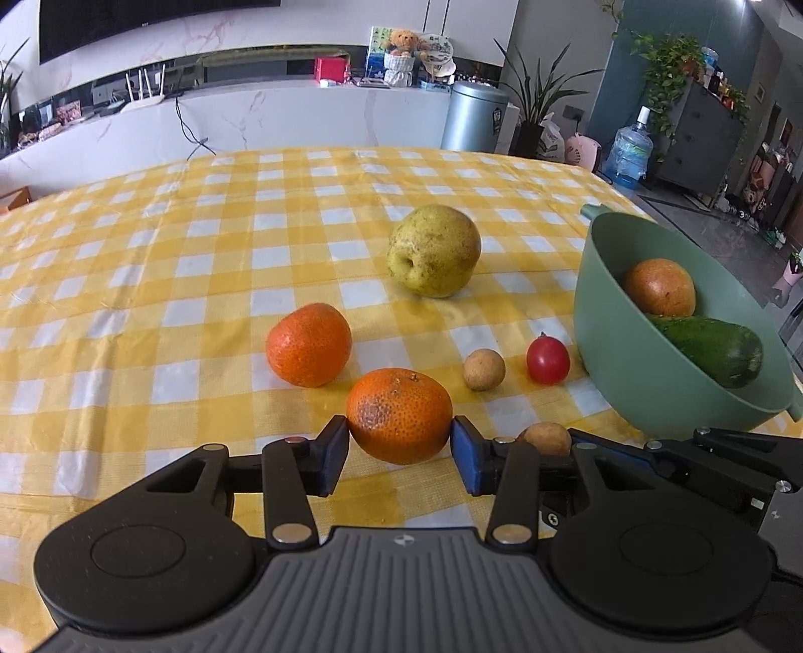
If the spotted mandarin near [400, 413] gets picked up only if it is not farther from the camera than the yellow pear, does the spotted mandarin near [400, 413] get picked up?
yes
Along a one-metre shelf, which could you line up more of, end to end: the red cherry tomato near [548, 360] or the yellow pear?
the red cherry tomato
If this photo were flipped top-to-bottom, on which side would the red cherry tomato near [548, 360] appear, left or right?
right
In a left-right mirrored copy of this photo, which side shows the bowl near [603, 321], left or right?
left
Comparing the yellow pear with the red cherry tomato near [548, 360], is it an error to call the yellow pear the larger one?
no
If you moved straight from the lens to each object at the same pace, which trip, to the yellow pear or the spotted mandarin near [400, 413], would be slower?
the yellow pear
